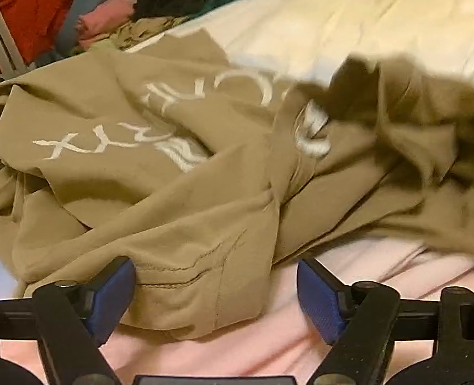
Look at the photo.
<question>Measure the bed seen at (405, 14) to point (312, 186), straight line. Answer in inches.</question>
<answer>15.6 in</answer>
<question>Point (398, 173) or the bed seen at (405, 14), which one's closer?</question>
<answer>Point (398, 173)</answer>
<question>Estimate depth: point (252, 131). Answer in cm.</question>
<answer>24.1 cm</answer>
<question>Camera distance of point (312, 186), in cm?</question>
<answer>19.8 cm</answer>
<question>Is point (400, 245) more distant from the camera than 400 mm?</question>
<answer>No</answer>
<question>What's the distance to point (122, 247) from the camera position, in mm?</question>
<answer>168 mm</answer>
